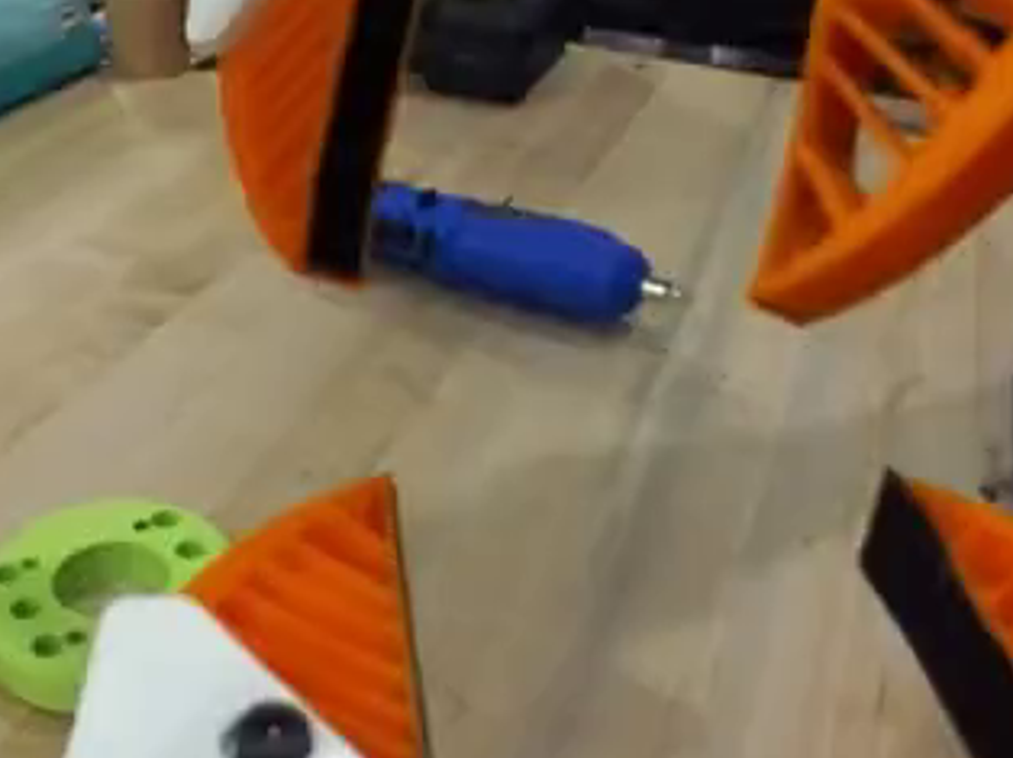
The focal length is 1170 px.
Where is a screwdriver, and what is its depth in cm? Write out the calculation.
Pixel: (553, 266)
Opposite edges: (515, 304), (537, 213)
Size in the image = √((537 − 515)² + (304 − 213)²) = 94 px
Actual size ≈ 4.6 cm
Distance from the camera = focal length × actual size ÷ size in the image = 1170 × 4.6 ÷ 94 = 57.3 cm
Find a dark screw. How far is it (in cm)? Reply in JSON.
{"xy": [266, 743], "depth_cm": 11.5}
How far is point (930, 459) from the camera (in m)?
0.51
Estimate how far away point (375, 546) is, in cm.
15.1
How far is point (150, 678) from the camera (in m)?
0.12
